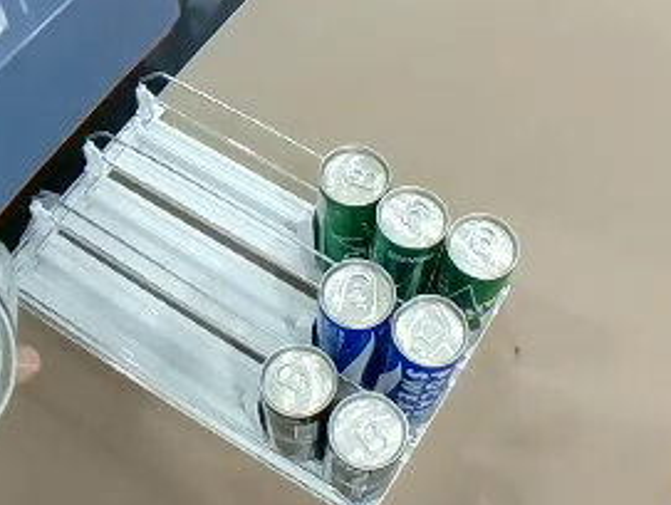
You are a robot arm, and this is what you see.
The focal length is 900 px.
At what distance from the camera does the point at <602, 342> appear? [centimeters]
About 74.0 centimeters.

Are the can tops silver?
Yes, all silver.

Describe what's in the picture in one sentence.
A clear three-lane rack holds rows of green, blue and dark or silver drink cans at its front end, on a plain tan-grey surface with a blue object in the upper left corner.

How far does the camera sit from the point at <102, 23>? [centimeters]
About 58.8 centimeters.

